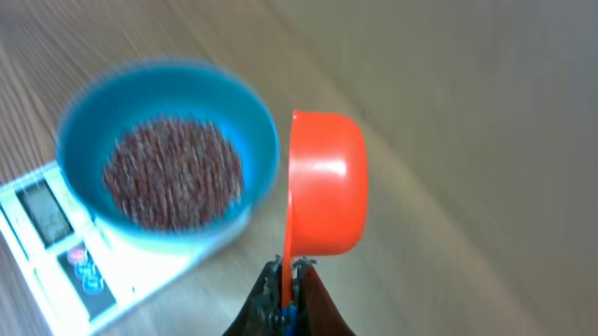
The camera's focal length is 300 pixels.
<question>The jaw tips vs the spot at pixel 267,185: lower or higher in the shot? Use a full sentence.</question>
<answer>In the shot, the jaw tips appear lower than the spot at pixel 267,185.</answer>
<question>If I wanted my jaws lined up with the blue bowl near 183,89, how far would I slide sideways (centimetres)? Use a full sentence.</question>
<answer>Relative to the jaws, the side-to-side position of the blue bowl near 183,89 is 11.5 cm left.</answer>
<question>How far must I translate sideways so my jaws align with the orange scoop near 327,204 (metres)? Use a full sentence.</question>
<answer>Taken left-right from the claw, the orange scoop near 327,204 is located 0.011 m right.</answer>
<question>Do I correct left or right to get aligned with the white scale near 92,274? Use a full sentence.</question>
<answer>The white scale near 92,274 is positioned to the gripper's left.</answer>
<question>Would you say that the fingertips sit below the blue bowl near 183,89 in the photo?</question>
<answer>Yes.</answer>
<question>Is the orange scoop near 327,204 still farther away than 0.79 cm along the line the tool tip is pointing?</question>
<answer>Yes</answer>
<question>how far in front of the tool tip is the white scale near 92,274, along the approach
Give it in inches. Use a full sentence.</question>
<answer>The axial distance from the jaws to the white scale near 92,274 is 4.8 in.</answer>
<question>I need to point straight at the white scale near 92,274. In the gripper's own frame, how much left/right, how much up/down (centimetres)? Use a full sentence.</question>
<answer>The sideways and vertical offset from the gripper's axis to the white scale near 92,274 is 17.6 cm left and 12.0 cm down.</answer>
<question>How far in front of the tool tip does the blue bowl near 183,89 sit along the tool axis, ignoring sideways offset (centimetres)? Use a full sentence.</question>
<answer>The forward distance from the fingertips along the gripper's axis to the blue bowl near 183,89 is 23.6 cm.</answer>
